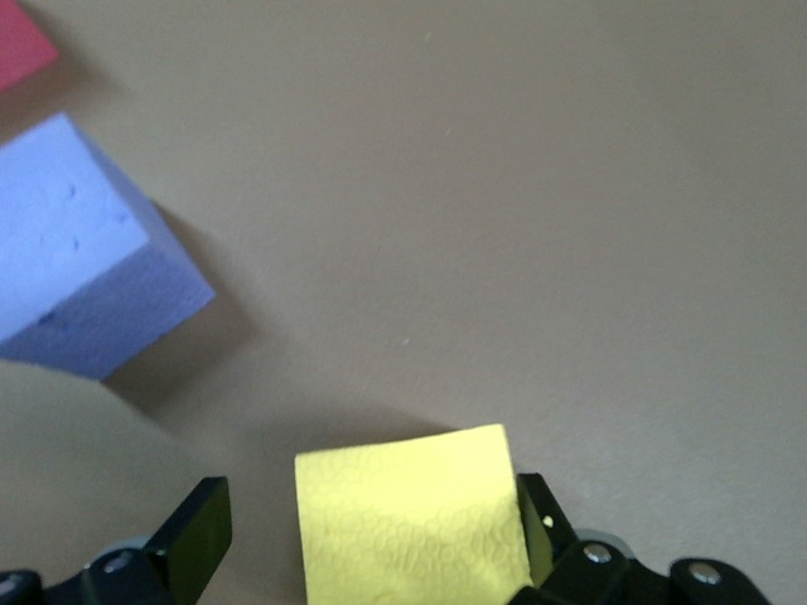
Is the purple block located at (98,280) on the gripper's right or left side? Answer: left
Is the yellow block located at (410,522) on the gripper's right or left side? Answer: right
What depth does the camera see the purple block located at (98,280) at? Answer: ~5.9 inches
